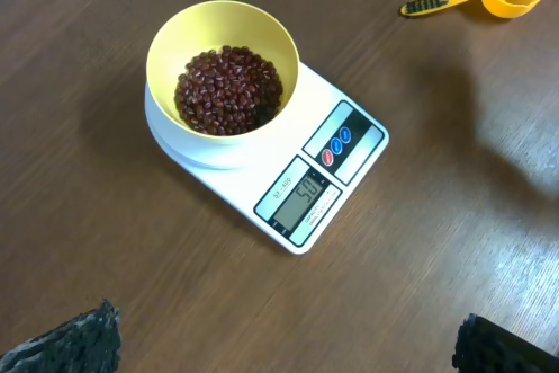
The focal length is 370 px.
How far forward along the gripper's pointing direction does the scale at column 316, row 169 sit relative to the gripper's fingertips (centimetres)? 25.0 cm
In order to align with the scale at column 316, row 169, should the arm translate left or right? right
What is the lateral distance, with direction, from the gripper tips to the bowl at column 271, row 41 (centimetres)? left 2.0 cm
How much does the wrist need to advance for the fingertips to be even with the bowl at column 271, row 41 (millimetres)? 274 mm
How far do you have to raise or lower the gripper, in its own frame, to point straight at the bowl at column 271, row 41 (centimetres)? up 5.9 cm
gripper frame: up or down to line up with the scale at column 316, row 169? down
